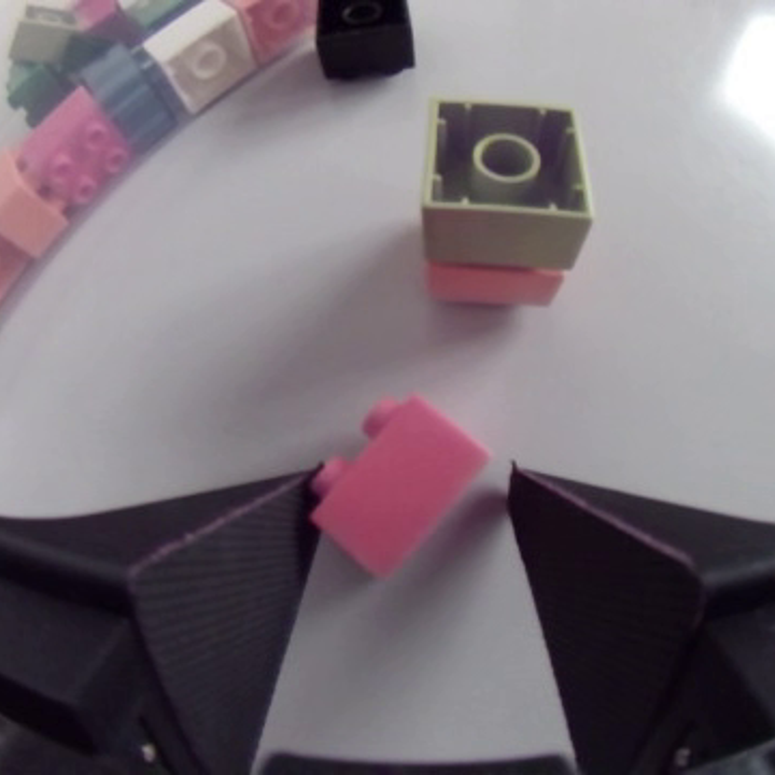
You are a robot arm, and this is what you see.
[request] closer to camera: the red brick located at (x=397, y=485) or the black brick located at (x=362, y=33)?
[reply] red brick
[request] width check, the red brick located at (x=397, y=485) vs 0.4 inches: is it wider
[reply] yes
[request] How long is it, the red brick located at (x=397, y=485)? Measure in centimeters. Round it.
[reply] 3
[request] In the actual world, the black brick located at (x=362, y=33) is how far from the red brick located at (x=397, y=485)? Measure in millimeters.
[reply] 134
